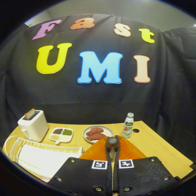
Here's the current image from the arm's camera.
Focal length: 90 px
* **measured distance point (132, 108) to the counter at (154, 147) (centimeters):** 47.0
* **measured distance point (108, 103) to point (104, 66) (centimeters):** 34.9
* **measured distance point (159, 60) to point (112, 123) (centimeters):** 90.1
